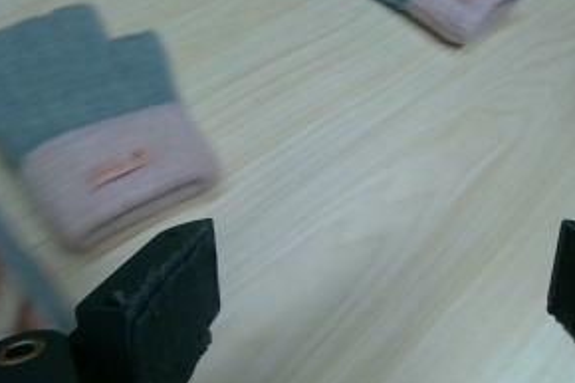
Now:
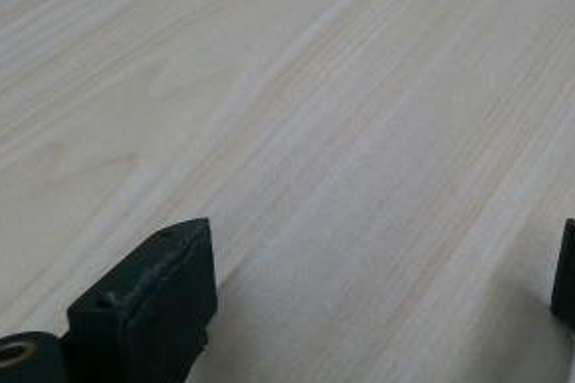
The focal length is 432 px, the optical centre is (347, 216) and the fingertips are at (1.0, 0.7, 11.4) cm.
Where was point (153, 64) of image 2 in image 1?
[386, 178]
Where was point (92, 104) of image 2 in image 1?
[357, 198]
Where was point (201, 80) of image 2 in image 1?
[414, 195]
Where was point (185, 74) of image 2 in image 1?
[405, 189]
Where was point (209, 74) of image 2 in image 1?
[418, 192]
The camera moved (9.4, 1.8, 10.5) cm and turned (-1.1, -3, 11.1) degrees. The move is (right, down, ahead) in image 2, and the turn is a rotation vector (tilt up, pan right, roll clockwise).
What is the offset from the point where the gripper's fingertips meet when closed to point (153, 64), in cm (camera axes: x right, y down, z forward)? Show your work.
In image 1: (386, 178)
Lens distortion: small
With the camera's turn undone = (386, 178) rotated by (1.1, 3, -11.1) degrees = (400, 160)
Parallax in x = 400 − 153 = 247 px
Pixels from centre = 400 − 347 = 53 px
Depth = (focal length × move right − pixels from centre × move ahead) / parallax = (432 × 9.4 − 53 × 10.5) / 247 = (4060.8 − 556.5) / 247 = 3504.3 / 247 = 14.2 cm
Right of the camera = (x − centre x) × depth / focal length = (153 − 347) × 14.2 / 432 = -6.4 cm
Down from the camera = (y − centre y) × depth / focal length = (64 − 216) × 14.2 / 432 = -5.0 cm
Offset = (right, down, depth) − fingertips = (-6.4, -5.0, 14.2) − (1.0, 0.7, 11.4) = (-7.4, -5.7, 2.8) cm
Would the fingertips close on that exact spot? no
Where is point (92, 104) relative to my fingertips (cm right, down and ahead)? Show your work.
In image 1: (357, 198)
Lens distortion: small
With the camera's turn undone = (357, 198) rotated by (1.1, 3, -11.1) degrees = (375, 186)
Parallax in x = 375 − 92 = 283 px
Pixels from centre = 375 − 347 = 28 px
Depth = (focal length × move right − pixels from centre × move ahead) / parallax = (432 × 9.4 − 28 × 10.5) / 283 = (4060.8 − 294) / 283 = 3766.8 / 283 = 13.3 cm
Right of the camera = (x − centre x) × depth / focal length = (92 − 347) × 13.3 / 432 = -7.9 cm
Down from the camera = (y − centre y) × depth / focal length = (104 − 216) × 13.3 / 432 = -3.4 cm
Offset = (right, down, depth) − fingertips = (-7.9, -3.4, 13.3) − (1.0, 0.7, 11.4) = (-8.9, -4.1, 1.9) cm
Would the fingertips close on that exact spot? no
